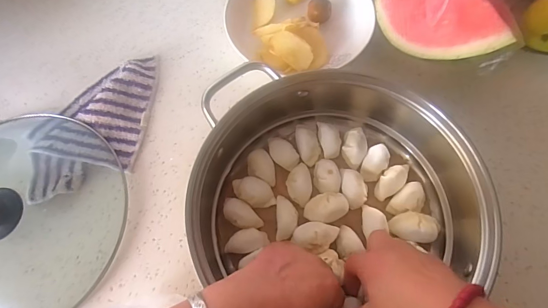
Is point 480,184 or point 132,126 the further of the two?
point 132,126

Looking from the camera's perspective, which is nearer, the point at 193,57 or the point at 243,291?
the point at 243,291

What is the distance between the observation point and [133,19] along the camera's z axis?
513 mm

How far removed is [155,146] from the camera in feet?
1.42

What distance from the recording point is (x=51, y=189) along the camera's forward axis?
0.40 m

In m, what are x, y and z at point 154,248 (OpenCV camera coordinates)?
(-0.134, 0.106, 0.388)

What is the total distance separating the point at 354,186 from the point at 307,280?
0.438 feet

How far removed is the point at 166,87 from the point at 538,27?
18.93 inches

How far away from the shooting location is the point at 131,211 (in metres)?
0.40

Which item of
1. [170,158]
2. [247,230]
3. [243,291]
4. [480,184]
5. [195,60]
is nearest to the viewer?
[243,291]

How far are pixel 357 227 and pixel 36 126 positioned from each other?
413 mm

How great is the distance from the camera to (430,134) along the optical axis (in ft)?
1.25

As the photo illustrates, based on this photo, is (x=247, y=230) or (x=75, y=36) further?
(x=75, y=36)

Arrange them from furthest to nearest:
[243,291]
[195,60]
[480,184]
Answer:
1. [195,60]
2. [480,184]
3. [243,291]

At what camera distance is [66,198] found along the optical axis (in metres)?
0.41

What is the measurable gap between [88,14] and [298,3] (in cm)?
31.2

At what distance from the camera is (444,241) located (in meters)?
0.37

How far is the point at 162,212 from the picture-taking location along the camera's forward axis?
40.3 cm

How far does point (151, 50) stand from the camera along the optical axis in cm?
48.8

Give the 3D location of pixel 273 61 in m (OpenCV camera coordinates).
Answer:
(-0.001, -0.119, 0.442)

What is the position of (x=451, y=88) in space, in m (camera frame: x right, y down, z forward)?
(0.235, -0.087, 0.454)

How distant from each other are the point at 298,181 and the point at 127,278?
0.706 ft

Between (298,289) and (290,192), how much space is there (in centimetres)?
13.8
